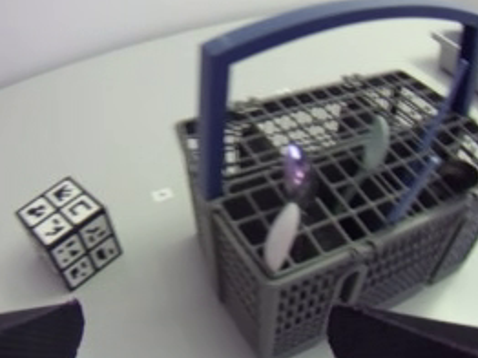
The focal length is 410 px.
The basket at (x=369, y=231) and the cube at (x=72, y=232): which of them is farther from the lens?
Answer:
The cube.
What's the real length of the cube at (x=72, y=232), longest dimension? A rough figure will do.
Answer:
About 8 cm.
